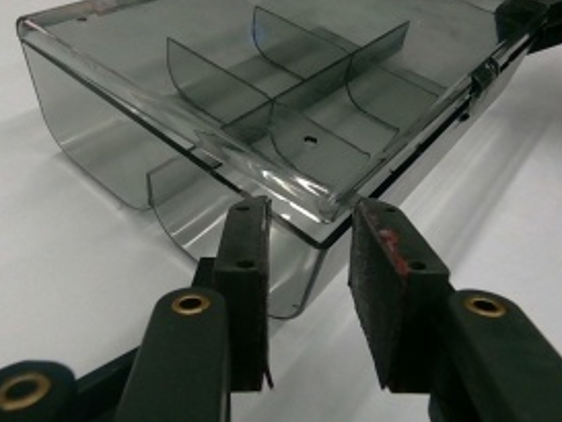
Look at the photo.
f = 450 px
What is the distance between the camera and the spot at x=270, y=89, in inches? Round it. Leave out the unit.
9
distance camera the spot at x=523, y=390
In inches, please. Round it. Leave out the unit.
2
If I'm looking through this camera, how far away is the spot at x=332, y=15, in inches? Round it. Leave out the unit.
11
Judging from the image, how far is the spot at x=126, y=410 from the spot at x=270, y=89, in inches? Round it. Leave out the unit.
8
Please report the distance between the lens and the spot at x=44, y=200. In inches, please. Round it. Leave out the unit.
6
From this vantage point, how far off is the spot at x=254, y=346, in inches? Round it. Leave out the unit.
3
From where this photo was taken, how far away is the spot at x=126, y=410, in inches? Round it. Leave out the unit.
2
